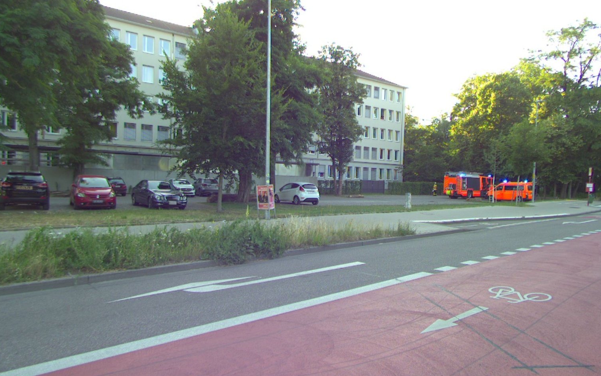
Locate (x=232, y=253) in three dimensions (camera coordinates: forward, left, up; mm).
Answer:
(7925, 1385, -1270)

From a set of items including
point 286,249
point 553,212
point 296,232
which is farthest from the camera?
point 553,212

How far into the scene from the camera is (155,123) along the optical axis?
44.7 m

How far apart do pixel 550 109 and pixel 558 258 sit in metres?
48.7

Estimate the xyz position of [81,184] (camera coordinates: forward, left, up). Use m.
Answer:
(18.42, 10.35, 0.17)

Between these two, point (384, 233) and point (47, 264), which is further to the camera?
point (384, 233)

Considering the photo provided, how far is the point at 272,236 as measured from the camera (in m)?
8.98

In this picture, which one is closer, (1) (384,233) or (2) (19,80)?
(1) (384,233)

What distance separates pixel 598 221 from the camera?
18461mm

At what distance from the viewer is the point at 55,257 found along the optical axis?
21.6ft

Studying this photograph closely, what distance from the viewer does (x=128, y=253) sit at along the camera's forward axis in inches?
285

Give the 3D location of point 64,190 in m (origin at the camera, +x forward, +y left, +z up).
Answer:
(27.12, 16.40, -0.16)

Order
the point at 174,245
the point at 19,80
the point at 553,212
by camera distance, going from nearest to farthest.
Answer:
the point at 174,245 → the point at 19,80 → the point at 553,212

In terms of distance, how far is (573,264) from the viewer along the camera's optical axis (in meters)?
7.96

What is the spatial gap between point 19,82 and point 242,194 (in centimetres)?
1427

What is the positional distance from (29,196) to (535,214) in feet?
81.1

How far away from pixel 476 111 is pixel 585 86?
15633 millimetres

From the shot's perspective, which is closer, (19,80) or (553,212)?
(19,80)

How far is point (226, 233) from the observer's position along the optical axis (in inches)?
319

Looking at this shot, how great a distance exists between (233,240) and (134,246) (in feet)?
6.21

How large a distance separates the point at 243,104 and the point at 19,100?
792 centimetres

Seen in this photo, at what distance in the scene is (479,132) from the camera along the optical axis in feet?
202

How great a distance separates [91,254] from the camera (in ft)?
22.3
